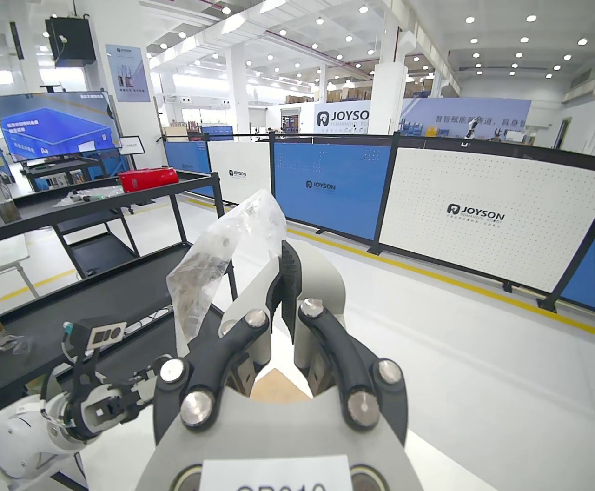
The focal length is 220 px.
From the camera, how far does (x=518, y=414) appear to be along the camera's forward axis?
1.00 metres

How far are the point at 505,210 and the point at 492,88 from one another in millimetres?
5466

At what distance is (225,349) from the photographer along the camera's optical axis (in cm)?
7.3

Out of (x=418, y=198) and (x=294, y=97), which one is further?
(x=294, y=97)

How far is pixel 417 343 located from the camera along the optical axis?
1.39 metres

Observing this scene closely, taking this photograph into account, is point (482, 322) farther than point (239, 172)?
No

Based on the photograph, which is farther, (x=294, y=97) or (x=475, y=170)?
(x=294, y=97)

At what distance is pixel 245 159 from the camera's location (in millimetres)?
2937

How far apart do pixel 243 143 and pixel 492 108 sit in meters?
4.40

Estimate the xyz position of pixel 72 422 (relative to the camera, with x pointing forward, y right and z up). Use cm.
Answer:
(25.2, -25.5, -20.5)

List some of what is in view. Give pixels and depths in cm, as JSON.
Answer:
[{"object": "red case", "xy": [148, 179], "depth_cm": 61.0}]

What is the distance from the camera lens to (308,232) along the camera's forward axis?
277.0 cm

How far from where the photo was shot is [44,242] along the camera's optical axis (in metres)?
2.70

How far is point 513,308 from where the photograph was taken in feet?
5.29

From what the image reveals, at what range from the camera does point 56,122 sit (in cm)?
251.1

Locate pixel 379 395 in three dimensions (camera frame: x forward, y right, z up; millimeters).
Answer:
(64, 27, -42)

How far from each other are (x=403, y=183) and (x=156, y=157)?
3.72 metres

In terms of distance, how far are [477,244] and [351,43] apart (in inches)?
223.82
